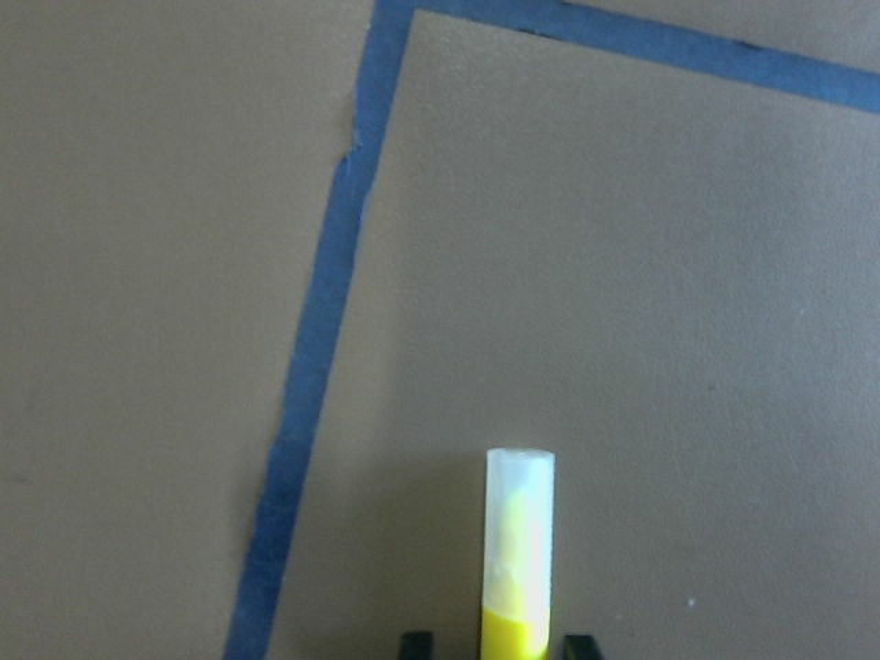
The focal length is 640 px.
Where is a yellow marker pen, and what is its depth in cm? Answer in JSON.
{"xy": [517, 550], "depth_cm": 14.7}
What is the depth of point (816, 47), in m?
0.16
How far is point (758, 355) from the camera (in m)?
0.16
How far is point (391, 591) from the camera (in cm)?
15.5
